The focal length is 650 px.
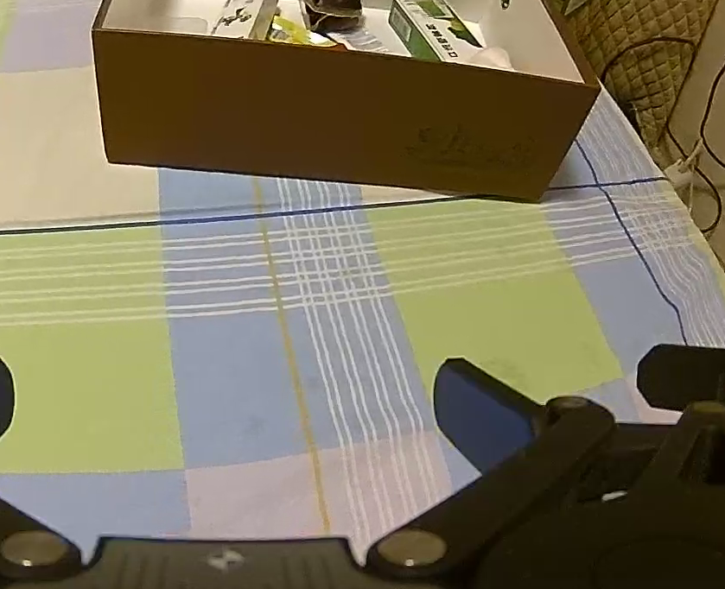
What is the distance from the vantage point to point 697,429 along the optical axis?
0.09 meters

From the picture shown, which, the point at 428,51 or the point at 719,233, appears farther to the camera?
the point at 719,233

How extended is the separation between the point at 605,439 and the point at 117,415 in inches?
11.90

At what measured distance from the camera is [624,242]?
1.640 feet

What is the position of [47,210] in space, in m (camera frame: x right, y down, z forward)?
(-0.213, -0.055, 0.399)

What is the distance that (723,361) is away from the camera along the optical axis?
166 millimetres

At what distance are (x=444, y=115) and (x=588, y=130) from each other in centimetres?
22.6

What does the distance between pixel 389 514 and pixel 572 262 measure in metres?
0.24

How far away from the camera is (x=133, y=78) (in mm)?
369

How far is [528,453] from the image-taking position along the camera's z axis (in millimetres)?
87

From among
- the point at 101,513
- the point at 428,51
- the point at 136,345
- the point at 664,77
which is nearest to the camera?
the point at 101,513

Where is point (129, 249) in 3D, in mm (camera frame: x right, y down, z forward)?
(-151, -28, 398)

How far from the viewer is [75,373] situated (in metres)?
0.34

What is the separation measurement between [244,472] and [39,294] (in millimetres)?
170

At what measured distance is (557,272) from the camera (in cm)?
46.8

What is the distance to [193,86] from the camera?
1.246 ft

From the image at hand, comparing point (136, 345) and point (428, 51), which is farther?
point (428, 51)

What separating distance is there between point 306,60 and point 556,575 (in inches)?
13.97

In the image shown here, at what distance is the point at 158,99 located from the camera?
387 millimetres

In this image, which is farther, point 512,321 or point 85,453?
point 512,321

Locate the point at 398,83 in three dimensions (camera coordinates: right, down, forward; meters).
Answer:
(0.026, -0.130, 0.389)

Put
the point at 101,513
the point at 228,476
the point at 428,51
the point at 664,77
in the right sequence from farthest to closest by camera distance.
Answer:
the point at 664,77
the point at 428,51
the point at 228,476
the point at 101,513

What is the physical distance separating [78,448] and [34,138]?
0.816 ft
